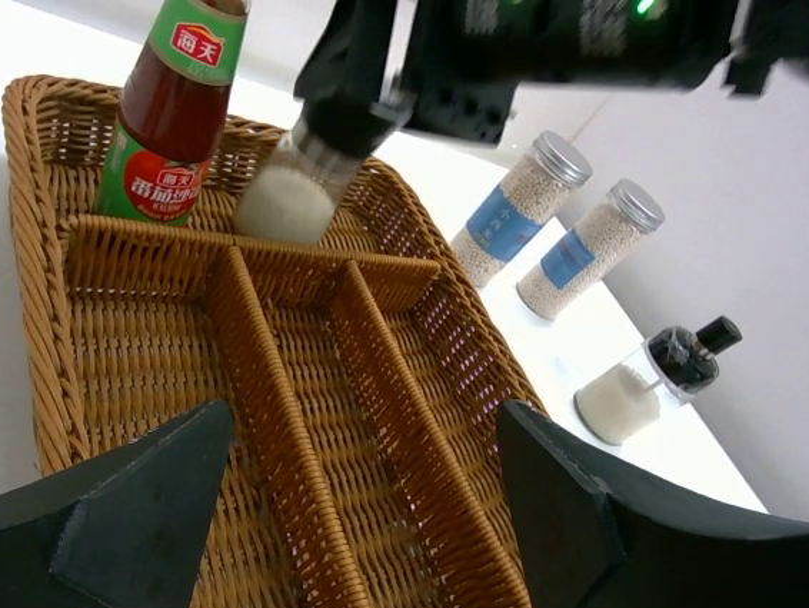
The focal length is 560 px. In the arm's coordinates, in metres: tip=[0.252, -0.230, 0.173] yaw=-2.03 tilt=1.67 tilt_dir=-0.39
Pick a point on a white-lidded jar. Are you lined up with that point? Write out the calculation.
White-lidded jar: at (552, 170)
Where the gripper would land if lowered vertically: (187, 604)
Error right in the picture ≈ 0.182 m
Error up in the picture ≈ 0.352 m
Picture right, in the arm's axes = (cos(yaw), sin(yaw)) = (cos(-2.03), sin(-2.03)) = (-0.443, -0.896)
Picture up, in the arm's axes = (-sin(yaw), cos(yaw)) = (0.896, -0.443)
Move = error right × picture right + error up × picture up = 0.182 × (-0.443, -0.896) + 0.352 × (0.896, -0.443) = (0.235, -0.319) m
Goal = tip + move = (0.252, -0.230) + (0.235, -0.319) = (0.487, -0.549) m
Distance to move = √(0.235² + (-0.319)²) = 0.396 m
Lined up (within 0.02 m)? 0.396 ≥ 0.02, so no
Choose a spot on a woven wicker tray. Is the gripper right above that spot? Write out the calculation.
Woven wicker tray: at (368, 415)
Where the gripper would land if lowered vertically: (187, 604)
Error right in the picture ≈ 0.082 m
Error up in the picture ≈ 0.134 m
Picture right, in the arm's axes = (cos(yaw), sin(yaw)) = (cos(-2.03), sin(-2.03)) = (-0.443, -0.896)
Picture up, in the arm's axes = (-sin(yaw), cos(yaw)) = (0.896, -0.443)
Move = error right × picture right + error up × picture up = 0.082 × (-0.443, -0.896) + 0.134 × (0.896, -0.443) = (0.084, -0.133) m
Goal = tip + move = (0.252, -0.230) + (0.084, -0.133) = (0.336, -0.363) m
Distance to move = √(0.084² + (-0.133)²) = 0.157 m
Lined up (within 0.02 m)? 0.157 ≥ 0.02, so no
